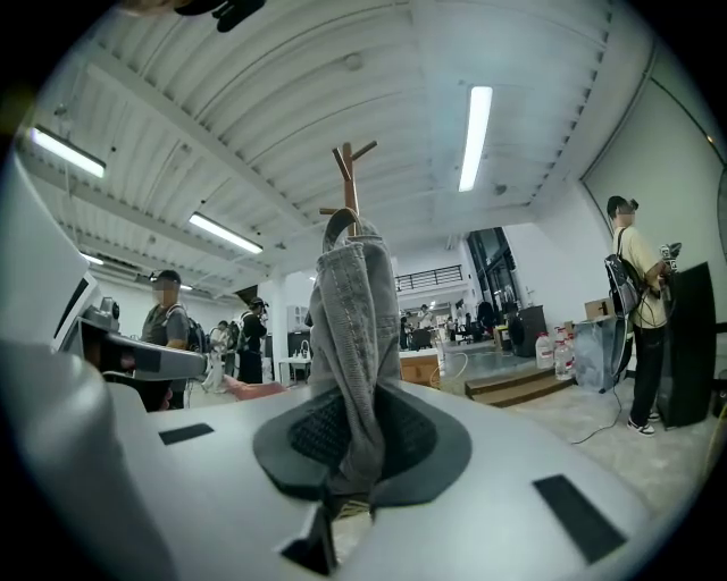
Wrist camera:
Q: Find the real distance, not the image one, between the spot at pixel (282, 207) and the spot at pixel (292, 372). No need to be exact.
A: 3.7m
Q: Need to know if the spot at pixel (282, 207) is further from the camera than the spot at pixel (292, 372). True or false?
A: false
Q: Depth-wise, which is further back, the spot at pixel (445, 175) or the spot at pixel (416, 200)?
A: the spot at pixel (416, 200)
